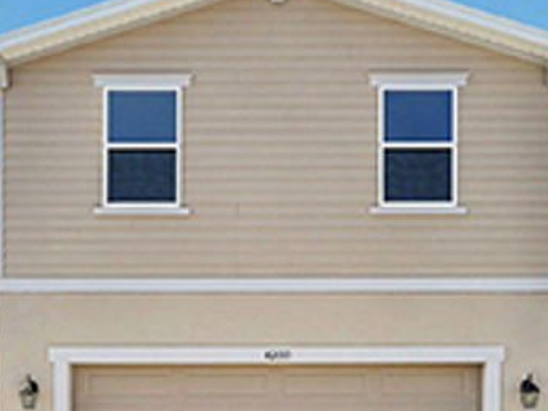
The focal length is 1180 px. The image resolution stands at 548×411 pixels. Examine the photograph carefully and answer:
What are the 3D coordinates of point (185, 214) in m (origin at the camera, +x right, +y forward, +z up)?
(-0.96, 12.90, -0.10)

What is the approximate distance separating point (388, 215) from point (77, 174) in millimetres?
3439

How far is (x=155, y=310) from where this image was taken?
12.9m

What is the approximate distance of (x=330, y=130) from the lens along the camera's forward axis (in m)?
13.1

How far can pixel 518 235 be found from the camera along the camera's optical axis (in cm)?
1292

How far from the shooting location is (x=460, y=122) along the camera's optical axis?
1308 centimetres

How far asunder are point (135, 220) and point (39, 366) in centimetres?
190

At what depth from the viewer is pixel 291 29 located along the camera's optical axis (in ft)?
43.5

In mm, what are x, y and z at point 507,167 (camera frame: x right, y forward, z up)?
(2560, 12991, 414)

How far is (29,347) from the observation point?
12.8 meters

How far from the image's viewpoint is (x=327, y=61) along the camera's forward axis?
13.2 m

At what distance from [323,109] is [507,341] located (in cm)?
323

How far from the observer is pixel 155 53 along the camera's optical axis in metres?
13.3

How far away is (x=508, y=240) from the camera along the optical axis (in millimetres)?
12908

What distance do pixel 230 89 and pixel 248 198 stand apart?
48.9 inches

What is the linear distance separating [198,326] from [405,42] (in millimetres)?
3918

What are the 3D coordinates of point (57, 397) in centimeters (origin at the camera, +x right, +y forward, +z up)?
(-235, 1275, -208)

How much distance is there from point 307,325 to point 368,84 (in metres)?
2.76
